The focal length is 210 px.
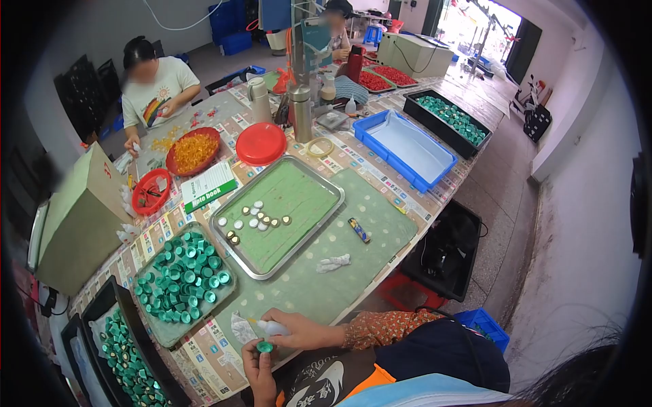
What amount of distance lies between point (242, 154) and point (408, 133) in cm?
66.4

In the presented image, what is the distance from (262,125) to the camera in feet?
2.32

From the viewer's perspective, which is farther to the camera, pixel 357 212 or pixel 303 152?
pixel 303 152

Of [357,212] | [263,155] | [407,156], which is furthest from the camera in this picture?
[407,156]

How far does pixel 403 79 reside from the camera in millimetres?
1184

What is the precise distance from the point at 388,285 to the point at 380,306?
0.14m

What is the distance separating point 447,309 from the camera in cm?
112.9

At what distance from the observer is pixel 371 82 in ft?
3.49

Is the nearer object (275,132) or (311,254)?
(311,254)

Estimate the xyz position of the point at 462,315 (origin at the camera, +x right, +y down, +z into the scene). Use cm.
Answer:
(85.5, 70.7, 98.8)

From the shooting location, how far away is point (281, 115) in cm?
74.1

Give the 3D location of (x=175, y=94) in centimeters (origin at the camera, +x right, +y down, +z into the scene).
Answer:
(-88.2, -63.3, 83.9)

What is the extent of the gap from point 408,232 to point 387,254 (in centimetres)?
9.5

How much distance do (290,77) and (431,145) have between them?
594 millimetres

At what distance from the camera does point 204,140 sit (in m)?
0.67

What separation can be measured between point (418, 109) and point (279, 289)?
95.7cm

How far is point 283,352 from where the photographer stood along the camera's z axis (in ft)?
1.21

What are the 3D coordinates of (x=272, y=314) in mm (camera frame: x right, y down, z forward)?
(-108, 215, 357)

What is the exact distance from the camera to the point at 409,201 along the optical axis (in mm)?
635

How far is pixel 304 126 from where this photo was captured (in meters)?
0.69

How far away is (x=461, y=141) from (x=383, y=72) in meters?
0.82

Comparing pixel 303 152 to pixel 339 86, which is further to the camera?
pixel 339 86

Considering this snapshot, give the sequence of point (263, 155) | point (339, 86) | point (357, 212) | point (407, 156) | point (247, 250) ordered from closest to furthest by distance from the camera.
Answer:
point (247, 250)
point (357, 212)
point (263, 155)
point (407, 156)
point (339, 86)
